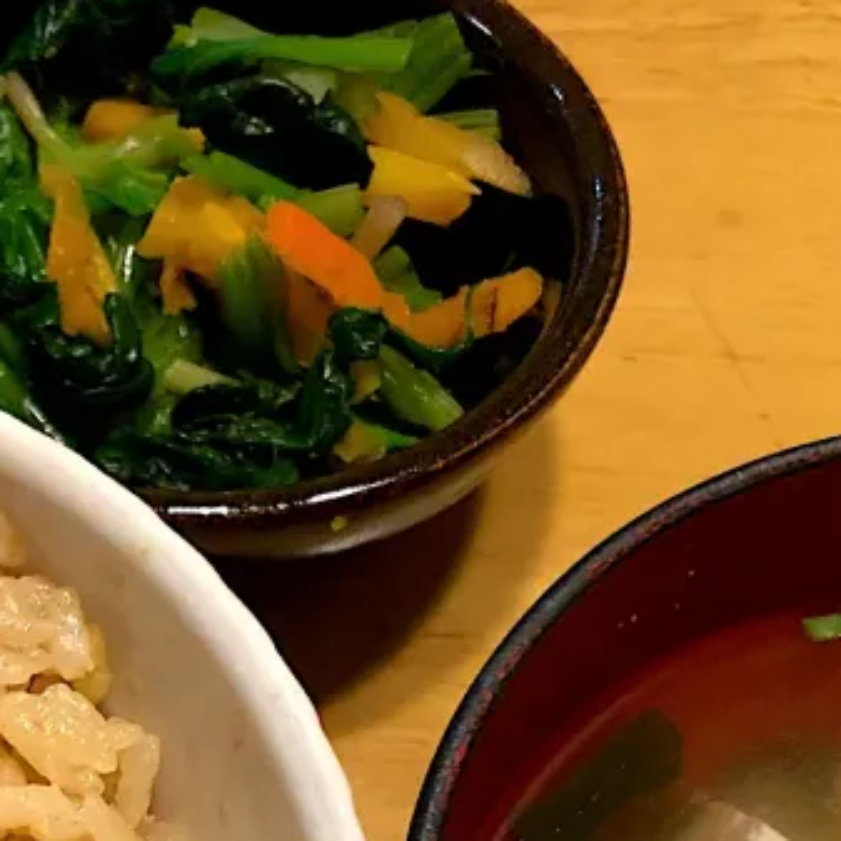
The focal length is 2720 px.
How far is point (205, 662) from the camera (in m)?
0.217
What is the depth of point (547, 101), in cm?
27.3
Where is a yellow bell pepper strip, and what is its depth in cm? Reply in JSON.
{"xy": [76, 258], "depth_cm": 28.3}
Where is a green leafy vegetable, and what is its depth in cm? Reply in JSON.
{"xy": [263, 48], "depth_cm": 28.8}
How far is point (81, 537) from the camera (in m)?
0.222
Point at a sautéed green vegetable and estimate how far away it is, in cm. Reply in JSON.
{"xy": [220, 243], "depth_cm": 28.0}
